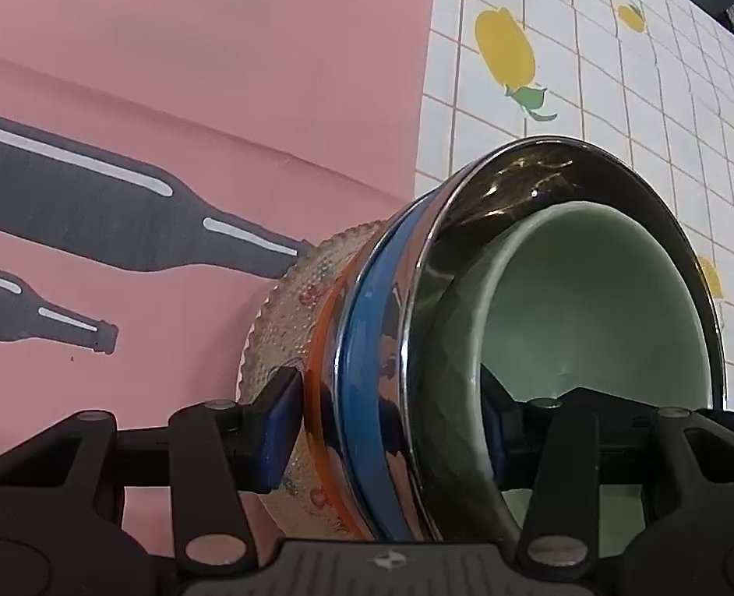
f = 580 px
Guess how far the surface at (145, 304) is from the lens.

The camera sees the surface at (145, 304) at a depth of 19.6 centimetres.

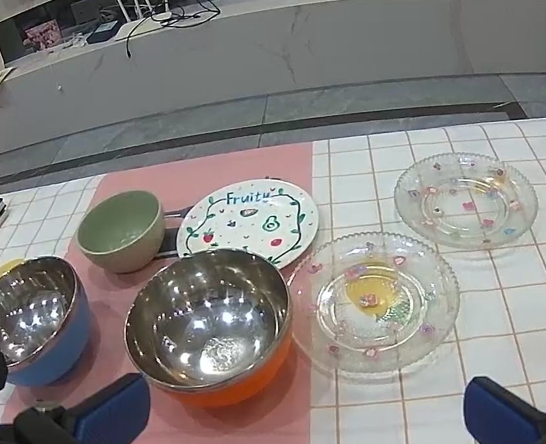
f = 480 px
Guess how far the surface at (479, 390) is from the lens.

The camera sees the surface at (479, 390) at a depth of 11.1 centimetres.

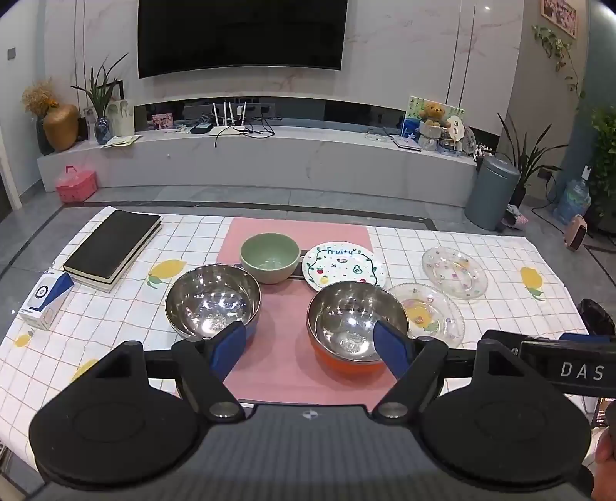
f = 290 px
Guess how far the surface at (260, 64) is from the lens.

The camera sees the surface at (260, 64) at a depth of 127.8 centimetres.

